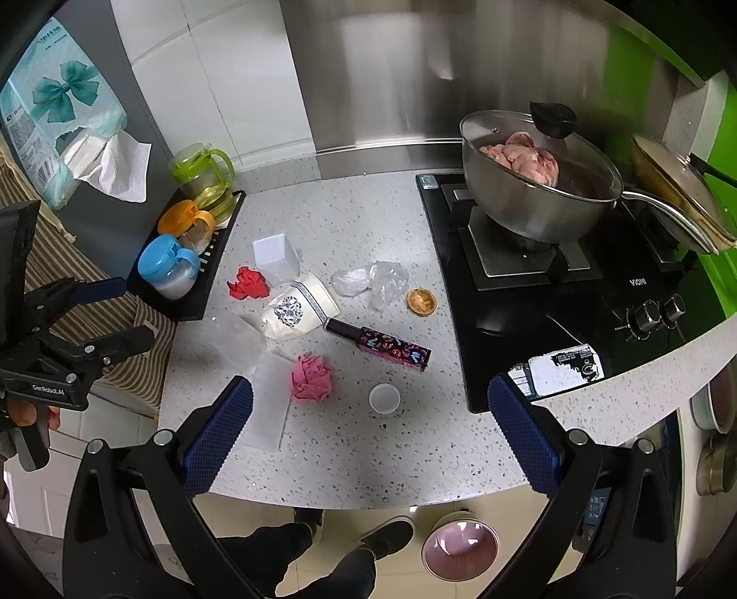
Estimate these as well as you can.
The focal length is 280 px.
the red paper wad @ (249, 282) camera depth:
36 centimetres
the stove @ (552, 286) / the small white cap @ (384, 399) distance:
27 centimetres
the tipped paper cup @ (300, 314) distance from viewpoint:
34 centimetres
distance from camera to the small white cap @ (384, 399):
29 centimetres
measured depth of the crumpled pink paper ball @ (311, 378):
28 centimetres
Euclidean the surface at (452, 471)–the crumpled pink paper ball @ (311, 378):
18 centimetres
depth order the surface at (436, 392) vs the walnut shell @ (421, 302) - farther:
the walnut shell @ (421, 302)
